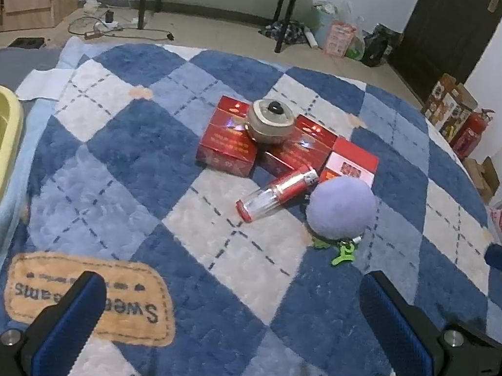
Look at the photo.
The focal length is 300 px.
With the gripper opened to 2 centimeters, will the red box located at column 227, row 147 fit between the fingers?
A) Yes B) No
B) No
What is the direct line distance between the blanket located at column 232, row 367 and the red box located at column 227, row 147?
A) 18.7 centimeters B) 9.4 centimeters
A) 18.7 centimeters
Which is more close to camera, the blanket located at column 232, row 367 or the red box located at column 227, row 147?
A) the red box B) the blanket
B) the blanket
